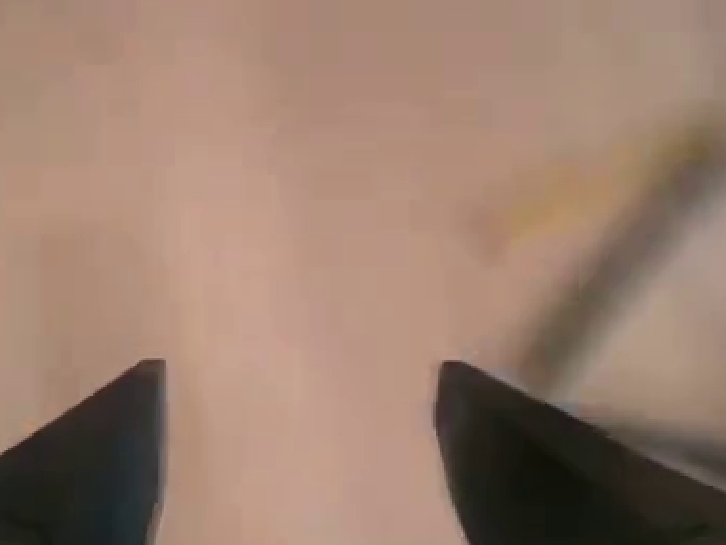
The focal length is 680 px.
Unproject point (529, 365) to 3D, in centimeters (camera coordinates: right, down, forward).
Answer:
(5.7, 3.3, 25.5)

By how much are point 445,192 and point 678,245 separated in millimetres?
97

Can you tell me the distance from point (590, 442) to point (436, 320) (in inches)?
6.56

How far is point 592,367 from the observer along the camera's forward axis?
26.4 centimetres

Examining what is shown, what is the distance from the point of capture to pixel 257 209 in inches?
8.96

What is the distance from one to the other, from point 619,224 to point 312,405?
13.7 centimetres

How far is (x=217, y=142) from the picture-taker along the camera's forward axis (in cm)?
22.6

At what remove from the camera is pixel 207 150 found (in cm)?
22.4

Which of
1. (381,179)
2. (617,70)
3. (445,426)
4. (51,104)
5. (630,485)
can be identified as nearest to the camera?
(630,485)

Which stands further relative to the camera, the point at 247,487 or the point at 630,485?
the point at 247,487

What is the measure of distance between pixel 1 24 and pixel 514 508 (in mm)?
211

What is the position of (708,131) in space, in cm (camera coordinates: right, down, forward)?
(13.3, -5.6, 29.7)

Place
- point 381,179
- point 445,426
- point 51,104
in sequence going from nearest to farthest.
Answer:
1. point 445,426
2. point 51,104
3. point 381,179

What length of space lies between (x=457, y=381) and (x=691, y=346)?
0.210 meters

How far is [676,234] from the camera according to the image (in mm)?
285

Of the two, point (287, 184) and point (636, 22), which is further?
point (636, 22)

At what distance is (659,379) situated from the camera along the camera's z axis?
274mm

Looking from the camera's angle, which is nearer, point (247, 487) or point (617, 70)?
point (247, 487)

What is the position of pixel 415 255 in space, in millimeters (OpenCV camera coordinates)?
(17, -6, 246)

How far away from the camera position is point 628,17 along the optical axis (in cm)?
29.1

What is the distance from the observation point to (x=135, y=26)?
22.1cm

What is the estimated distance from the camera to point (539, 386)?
0.839 feet
